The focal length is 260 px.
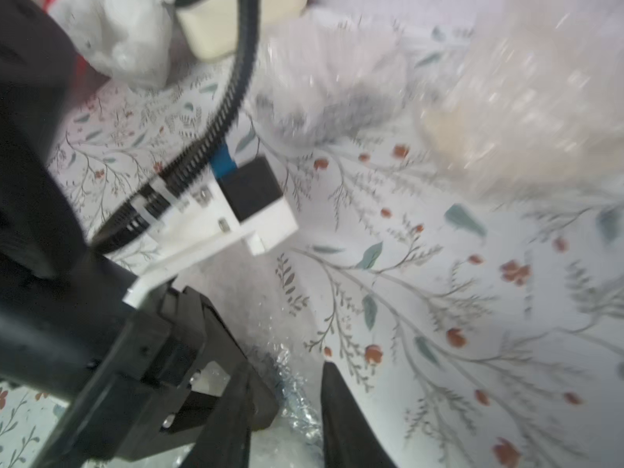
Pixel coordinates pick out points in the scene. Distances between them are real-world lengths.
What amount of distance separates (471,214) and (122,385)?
24.1 cm

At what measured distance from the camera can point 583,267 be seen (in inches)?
7.53

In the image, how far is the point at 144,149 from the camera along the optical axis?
32.5cm

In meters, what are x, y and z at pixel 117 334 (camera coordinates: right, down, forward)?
(-0.080, 0.039, 0.101)

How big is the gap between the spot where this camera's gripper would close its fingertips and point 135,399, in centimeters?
6.0

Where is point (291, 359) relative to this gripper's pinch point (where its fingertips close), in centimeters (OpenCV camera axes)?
(-0.6, 3.5, 9.4)

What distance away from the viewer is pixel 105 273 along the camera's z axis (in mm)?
105

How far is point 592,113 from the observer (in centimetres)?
18.6

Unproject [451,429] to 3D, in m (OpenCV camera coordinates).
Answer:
(0.079, 0.105, 0.162)

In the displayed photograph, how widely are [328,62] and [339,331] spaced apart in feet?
0.763

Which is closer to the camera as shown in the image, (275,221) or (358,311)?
(275,221)

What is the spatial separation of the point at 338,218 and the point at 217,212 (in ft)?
0.416

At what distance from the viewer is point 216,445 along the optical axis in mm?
60

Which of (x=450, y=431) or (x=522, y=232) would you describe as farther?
(x=522, y=232)

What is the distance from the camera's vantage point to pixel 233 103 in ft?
0.377

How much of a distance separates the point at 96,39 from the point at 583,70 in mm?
464

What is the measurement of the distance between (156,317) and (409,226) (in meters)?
0.189

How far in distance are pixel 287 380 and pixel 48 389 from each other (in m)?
0.130

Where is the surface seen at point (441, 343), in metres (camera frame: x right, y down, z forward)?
(0.084, 0.067, 0.182)

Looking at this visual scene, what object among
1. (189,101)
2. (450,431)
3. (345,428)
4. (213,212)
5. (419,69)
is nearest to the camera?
(345,428)

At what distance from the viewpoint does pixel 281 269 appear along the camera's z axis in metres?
0.221

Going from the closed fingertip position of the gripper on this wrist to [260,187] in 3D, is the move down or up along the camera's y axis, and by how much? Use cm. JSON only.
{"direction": "up", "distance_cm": 7.2}

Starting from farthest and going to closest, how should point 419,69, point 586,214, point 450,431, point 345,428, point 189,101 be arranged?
point 189,101 → point 419,69 → point 586,214 → point 450,431 → point 345,428

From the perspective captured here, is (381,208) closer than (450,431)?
No

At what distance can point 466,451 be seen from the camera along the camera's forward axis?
0.157 meters

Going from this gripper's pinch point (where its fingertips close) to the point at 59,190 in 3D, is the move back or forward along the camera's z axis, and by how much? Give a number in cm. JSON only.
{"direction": "back", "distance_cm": 2.5}

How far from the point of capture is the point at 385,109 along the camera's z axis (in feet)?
0.870
